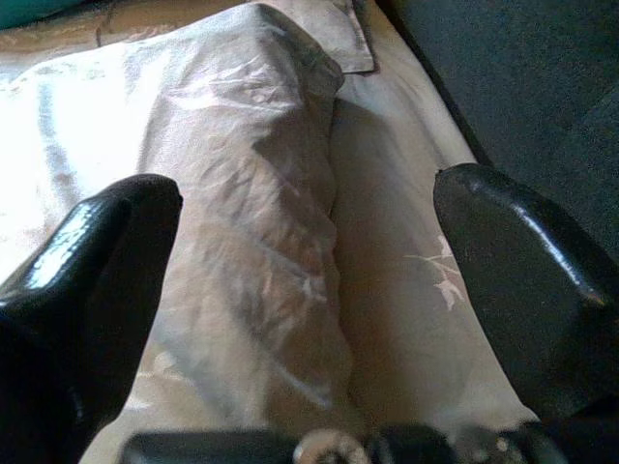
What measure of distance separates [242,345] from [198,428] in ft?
0.13

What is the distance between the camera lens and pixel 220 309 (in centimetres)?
19.4

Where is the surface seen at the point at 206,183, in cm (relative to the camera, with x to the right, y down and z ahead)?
(-6.8, -3.0, 25.7)

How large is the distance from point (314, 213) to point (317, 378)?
0.13 metres

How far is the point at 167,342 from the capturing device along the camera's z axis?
0.18 meters

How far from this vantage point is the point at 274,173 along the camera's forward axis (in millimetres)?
268

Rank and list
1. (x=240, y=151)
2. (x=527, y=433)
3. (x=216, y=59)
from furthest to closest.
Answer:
1. (x=216, y=59)
2. (x=240, y=151)
3. (x=527, y=433)

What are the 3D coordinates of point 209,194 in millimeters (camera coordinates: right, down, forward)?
(-64, -21, 249)

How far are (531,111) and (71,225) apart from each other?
338 mm

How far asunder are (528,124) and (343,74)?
0.26 m

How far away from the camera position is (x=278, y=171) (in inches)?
10.71

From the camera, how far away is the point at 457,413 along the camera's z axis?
0.27 metres

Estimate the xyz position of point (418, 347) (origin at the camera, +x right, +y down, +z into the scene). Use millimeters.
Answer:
(88, 95, 307)

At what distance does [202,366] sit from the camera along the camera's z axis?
175mm

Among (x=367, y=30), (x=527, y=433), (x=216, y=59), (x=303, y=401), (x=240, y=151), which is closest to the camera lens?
(x=527, y=433)

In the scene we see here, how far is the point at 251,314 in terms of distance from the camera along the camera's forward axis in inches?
7.70

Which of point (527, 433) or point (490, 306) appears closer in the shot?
point (527, 433)

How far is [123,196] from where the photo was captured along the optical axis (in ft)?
0.23

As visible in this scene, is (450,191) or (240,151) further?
(240,151)

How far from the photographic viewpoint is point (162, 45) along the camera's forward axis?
1.360 feet

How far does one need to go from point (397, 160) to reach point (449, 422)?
27.3 centimetres

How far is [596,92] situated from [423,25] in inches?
12.72
